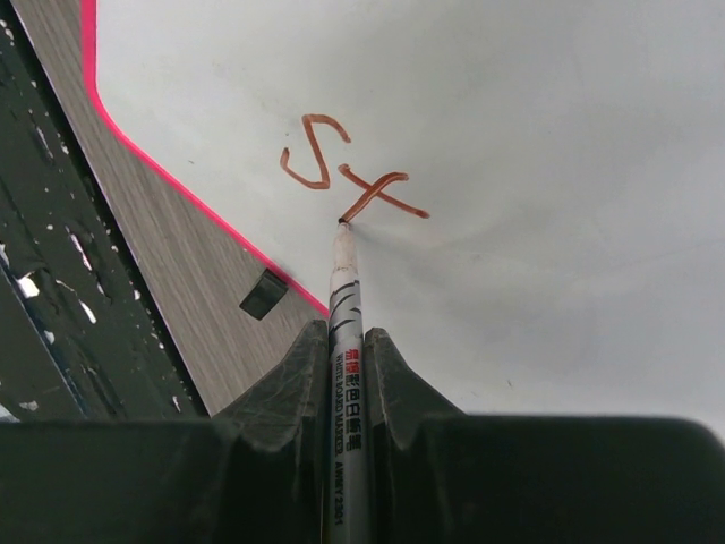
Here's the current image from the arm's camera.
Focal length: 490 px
> Determine whether point (351,153) is positioned at a distance of less than 0.2 meters from the camera.
yes
> How far off is the marker at (344,272) from whoever took this picture? Reply in plain English.
0.159 meters from the camera.
> What's the depth of point (318,113) in this frame? Reply in plain English.
That's 0.158 meters.
> What is the distance between the camera and point (645,372)? Reply in plain English.
Close to 0.163 meters.
